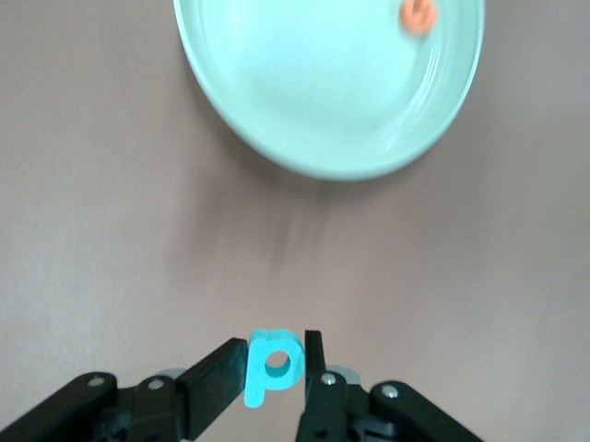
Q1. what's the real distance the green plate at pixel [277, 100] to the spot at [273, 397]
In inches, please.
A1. About 8.3 inches

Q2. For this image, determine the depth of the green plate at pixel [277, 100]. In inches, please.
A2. About 8.9 inches

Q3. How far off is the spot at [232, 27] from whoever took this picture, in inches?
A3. About 8.4 inches

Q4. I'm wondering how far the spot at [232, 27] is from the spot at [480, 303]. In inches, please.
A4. About 11.3 inches

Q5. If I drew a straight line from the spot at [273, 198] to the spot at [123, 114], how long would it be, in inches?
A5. About 4.1 inches

